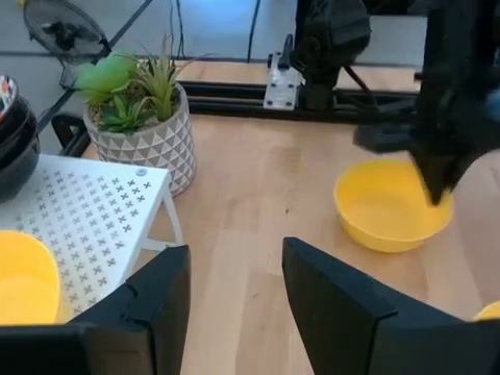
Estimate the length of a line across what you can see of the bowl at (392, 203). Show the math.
Actual size ≈ 11.8 cm
Opposite edges: (345, 170), (426, 237)
Size in pixels = √((426 − 345)² + (237 − 170)²) = 105 px
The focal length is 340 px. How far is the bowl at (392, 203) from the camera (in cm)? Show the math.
Depth = focal length × actual size / size in pixels = 340 × 11.8 / 105 = 38.2 cm
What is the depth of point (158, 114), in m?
0.392
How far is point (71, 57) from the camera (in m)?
2.154
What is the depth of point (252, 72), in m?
0.665
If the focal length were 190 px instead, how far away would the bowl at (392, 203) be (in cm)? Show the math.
Depth = focal length × actual size / size in pixels = 190 × 11.8 / 105 = 21.4 cm
